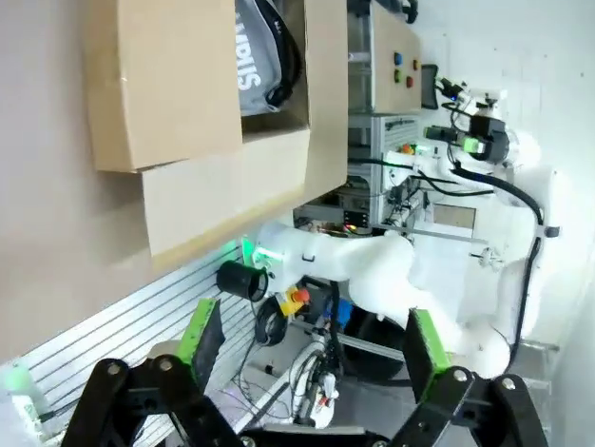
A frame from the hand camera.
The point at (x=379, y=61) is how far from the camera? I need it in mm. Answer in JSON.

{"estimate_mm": 1558}

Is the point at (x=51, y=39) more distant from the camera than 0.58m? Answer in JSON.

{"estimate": false}

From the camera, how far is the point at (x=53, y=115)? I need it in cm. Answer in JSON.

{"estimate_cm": 31.0}

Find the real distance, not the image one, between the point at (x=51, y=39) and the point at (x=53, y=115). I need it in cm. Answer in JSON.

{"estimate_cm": 9.2}

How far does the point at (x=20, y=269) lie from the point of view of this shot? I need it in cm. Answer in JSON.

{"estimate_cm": 29.9}

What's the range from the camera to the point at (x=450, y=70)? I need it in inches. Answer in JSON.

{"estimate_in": 99.9}

